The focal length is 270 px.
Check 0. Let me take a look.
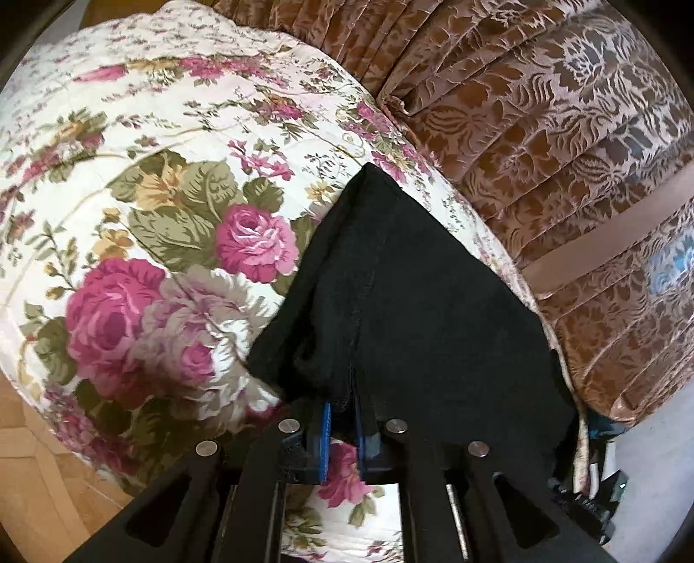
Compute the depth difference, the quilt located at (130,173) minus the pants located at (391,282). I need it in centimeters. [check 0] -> -8.8cm
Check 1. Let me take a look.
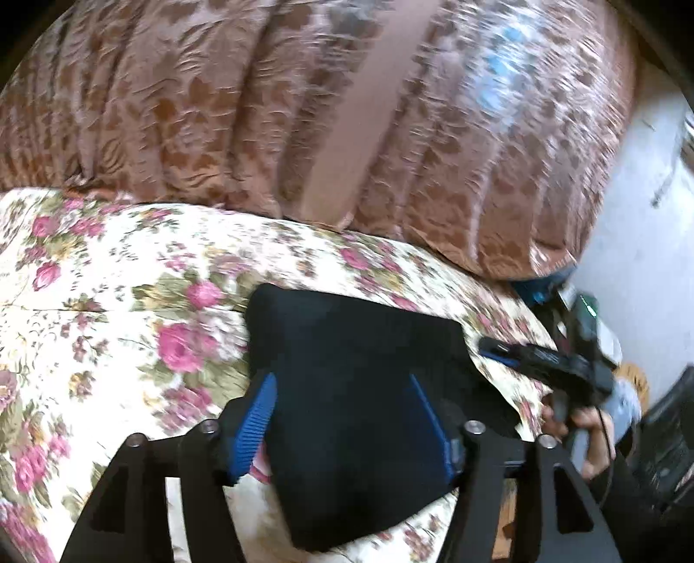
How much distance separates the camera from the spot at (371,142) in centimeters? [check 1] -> 42.9cm
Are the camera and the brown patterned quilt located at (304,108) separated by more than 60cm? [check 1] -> Nope
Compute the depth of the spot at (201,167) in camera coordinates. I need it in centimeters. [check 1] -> 39.9cm
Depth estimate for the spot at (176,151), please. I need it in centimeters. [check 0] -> 13.1cm
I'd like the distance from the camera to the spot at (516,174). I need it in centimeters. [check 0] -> 42.4cm
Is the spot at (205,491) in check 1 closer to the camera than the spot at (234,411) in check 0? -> Yep
